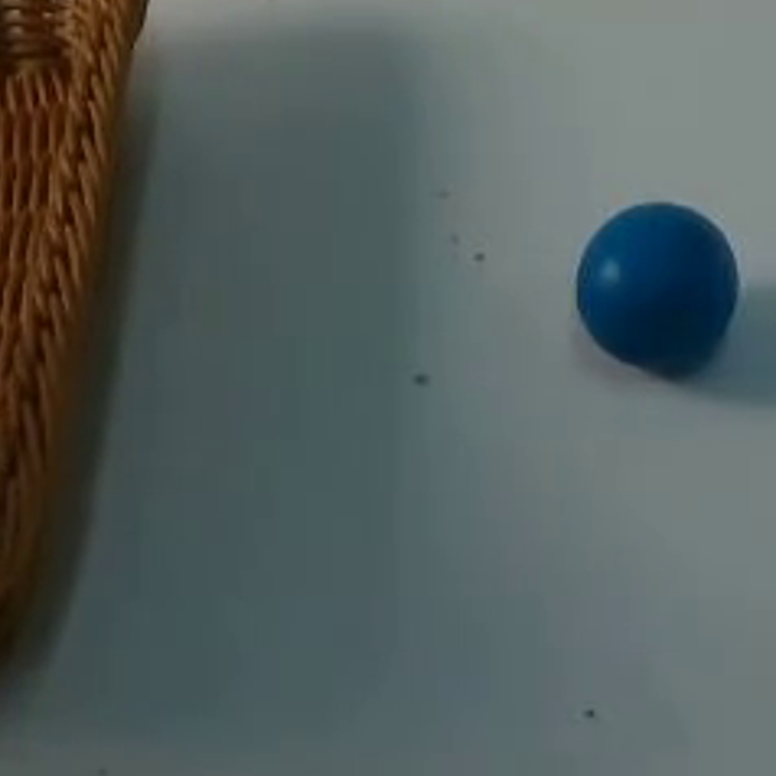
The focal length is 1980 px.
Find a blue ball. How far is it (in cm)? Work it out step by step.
Pixel: (656, 288)
Edges: (630, 364), (683, 206)
Size in pixels = √((683 − 630)² + (364 − 206)²) = 167 px
Physical size ≈ 4.3 cm
Depth = focal length × physical size ÷ size in pixels = 1980 × 4.3 ÷ 167 = 51.0 cm
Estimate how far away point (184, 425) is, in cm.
55.5
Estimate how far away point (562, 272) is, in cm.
56.8
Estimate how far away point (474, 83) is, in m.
0.633
